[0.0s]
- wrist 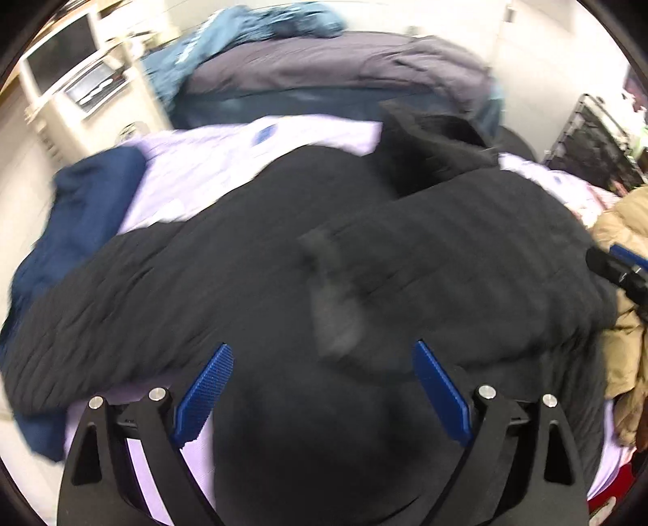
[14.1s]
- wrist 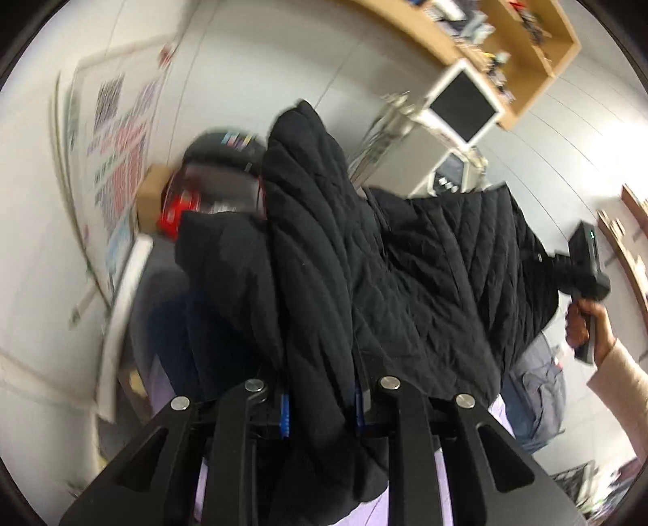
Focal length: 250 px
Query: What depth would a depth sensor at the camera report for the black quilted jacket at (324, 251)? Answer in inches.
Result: 3.7
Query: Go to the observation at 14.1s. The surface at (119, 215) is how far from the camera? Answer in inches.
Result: 27.7
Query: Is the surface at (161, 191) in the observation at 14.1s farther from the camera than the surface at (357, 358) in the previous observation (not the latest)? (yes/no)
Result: yes
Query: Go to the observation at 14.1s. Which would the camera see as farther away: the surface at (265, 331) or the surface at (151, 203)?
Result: surface at (151, 203)
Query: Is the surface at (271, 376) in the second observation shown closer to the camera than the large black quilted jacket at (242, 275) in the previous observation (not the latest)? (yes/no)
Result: yes
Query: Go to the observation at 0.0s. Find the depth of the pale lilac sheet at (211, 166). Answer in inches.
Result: 13.5
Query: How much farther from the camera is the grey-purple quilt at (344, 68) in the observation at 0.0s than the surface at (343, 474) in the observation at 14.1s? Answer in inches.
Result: 18.5
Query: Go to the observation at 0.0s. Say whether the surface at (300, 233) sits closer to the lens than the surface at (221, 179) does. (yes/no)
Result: yes
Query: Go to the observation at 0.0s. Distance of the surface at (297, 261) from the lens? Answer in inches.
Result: 8.5
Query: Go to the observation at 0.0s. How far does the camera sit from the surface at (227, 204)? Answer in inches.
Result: 10.2
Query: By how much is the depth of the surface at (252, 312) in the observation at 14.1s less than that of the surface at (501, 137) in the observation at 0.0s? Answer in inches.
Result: 26.5
